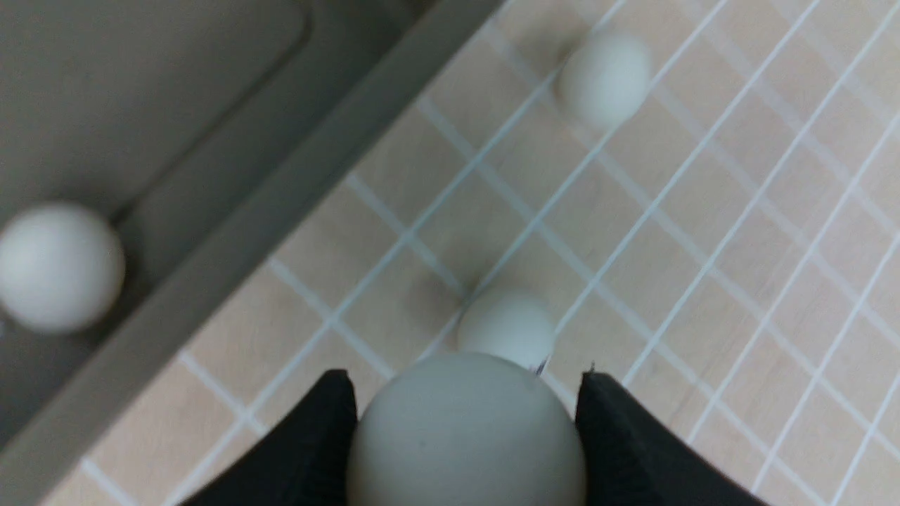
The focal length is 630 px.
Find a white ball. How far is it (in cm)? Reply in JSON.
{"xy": [465, 436], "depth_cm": 9.6}
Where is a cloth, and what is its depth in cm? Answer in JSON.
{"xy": [703, 246], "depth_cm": 31.7}
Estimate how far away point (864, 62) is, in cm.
36.5
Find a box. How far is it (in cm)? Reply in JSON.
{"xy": [280, 211], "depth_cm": 17.9}
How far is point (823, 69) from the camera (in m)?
0.356
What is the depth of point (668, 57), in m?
0.331
